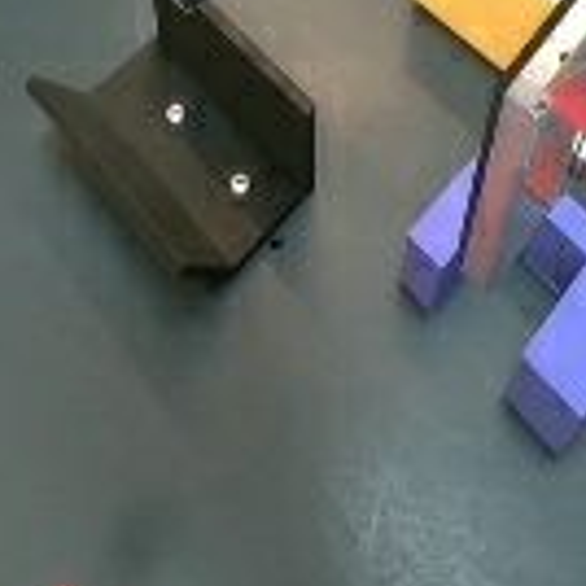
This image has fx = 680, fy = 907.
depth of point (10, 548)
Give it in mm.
287

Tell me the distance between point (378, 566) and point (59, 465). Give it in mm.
140

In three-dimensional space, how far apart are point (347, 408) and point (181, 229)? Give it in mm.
99

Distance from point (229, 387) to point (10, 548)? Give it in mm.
103

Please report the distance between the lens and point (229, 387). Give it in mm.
313

